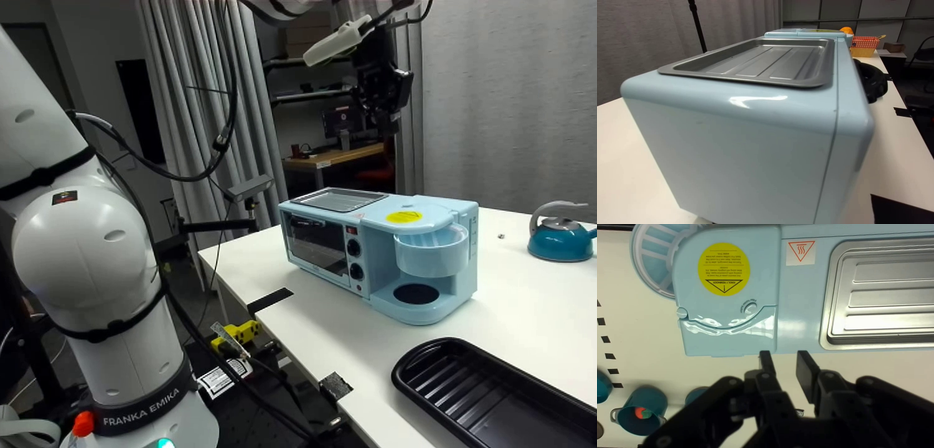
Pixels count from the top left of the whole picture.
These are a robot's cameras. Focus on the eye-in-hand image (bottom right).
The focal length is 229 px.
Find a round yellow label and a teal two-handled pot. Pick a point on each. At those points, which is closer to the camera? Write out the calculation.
Round yellow label: at (724, 270), depth ≈ 29.4 cm
Teal two-handled pot: at (653, 395), depth ≈ 65.6 cm
Compare the depths: 29.4 < 65.6
Closer to the camera: round yellow label
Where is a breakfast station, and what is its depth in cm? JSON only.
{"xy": [800, 296], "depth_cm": 30.6}
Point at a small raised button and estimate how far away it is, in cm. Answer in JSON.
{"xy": [751, 308], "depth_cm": 31.5}
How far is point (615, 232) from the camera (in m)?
0.470
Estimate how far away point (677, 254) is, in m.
0.289
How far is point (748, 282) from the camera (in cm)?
29.9
